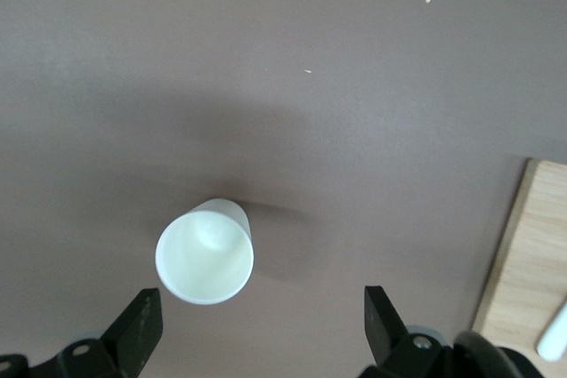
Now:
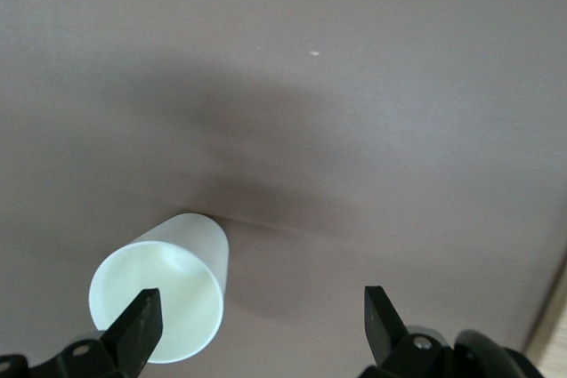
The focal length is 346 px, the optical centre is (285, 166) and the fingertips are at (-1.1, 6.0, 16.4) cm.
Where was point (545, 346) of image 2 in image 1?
[490, 301]
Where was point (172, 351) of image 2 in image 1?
[211, 296]
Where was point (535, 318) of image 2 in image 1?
[483, 282]
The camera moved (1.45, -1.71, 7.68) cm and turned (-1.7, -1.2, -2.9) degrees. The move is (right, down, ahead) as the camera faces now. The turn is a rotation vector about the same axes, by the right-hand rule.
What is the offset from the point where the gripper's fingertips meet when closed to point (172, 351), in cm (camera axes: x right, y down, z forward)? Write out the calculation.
Match in image 1: (211, 296)
Lens distortion: small
Without the rotation = (211, 296) rotated by (1.7, 1.2, 2.9) degrees = (213, 280)
Parallax in y = 280 - 351 = -71 px
Pixels from centre = 280 - 166 = 114 px
Depth = (focal length * move down - pixels from centre * move ahead) / parallax = (346 * (-1.71) - 114 * 7.68) / (-71) = (-591.66 - 875.52) / (-71) = -1467.18 / (-71) = 20.7 cm
Right of the camera = (x - centre x) * depth / focal length = (172 - 285) * 20.7 / 346 = -6.8 cm
Down from the camera = (y - centre y) * depth / focal length = (351 - 166) * 20.7 / 346 = 11.1 cm
Offset = (right, down, depth) - fingertips = (-6.8, 11.1, 20.7) - (-1.1, 6.0, 16.4) = (-5.7, 5.1, 4.3) cm
Between the fingers? no
